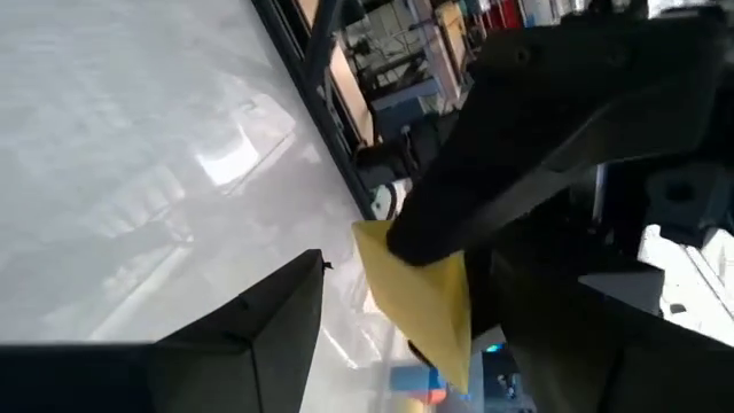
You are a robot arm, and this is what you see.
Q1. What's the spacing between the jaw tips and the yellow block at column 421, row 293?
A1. Distance is 1.4 centimetres.

